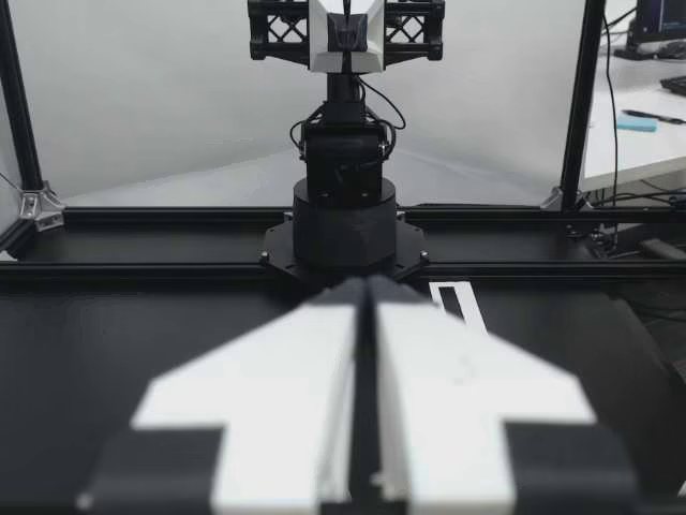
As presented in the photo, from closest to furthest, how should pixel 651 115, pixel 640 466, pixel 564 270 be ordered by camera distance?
pixel 640 466 → pixel 564 270 → pixel 651 115

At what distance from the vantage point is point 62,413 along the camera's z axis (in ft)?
1.84

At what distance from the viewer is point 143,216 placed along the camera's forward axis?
87.0cm

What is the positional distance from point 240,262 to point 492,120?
0.41m

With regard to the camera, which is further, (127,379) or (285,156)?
(285,156)

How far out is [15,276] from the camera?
74.1cm

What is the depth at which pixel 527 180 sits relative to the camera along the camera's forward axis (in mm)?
956

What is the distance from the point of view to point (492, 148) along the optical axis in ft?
3.15

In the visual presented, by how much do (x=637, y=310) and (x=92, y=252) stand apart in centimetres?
60.9

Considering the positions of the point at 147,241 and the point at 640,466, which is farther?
the point at 147,241

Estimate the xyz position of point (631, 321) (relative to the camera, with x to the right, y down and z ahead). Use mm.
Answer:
(263, 66, 671)

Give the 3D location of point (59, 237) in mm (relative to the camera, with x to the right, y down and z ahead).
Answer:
(-373, -20, 836)

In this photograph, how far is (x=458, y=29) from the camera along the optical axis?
902 mm

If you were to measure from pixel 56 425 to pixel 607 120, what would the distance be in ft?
3.31

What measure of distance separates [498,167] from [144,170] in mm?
507

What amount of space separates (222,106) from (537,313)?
0.55 metres

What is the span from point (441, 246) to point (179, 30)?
45.6 cm

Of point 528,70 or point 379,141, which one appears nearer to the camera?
point 379,141

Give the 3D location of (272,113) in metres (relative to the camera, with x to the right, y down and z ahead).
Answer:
(-0.135, -0.208, 1.011)

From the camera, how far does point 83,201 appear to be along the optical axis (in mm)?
938

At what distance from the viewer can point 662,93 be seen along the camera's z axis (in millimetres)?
1381

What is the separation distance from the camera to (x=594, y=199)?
101.5 cm

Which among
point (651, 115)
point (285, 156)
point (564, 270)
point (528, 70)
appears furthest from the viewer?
point (651, 115)
